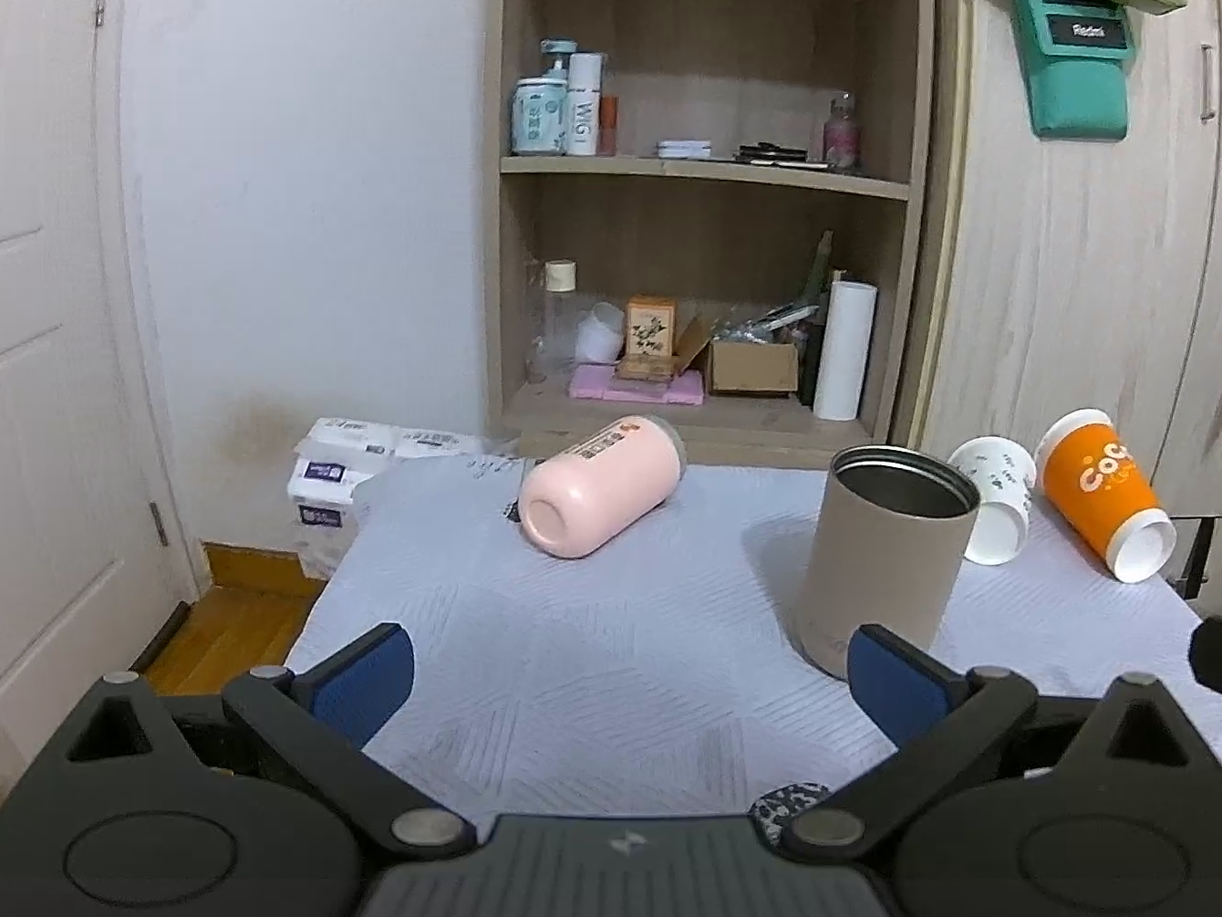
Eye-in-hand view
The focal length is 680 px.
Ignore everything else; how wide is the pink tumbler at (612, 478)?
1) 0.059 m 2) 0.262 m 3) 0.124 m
1) 0.059 m
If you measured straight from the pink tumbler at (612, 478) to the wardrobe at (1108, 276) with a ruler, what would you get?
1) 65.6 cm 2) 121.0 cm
1) 65.6 cm
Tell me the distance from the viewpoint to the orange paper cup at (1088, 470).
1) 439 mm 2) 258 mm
1) 439 mm
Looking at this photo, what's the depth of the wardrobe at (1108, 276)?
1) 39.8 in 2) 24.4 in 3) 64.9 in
2) 24.4 in
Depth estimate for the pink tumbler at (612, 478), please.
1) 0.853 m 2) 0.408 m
2) 0.408 m
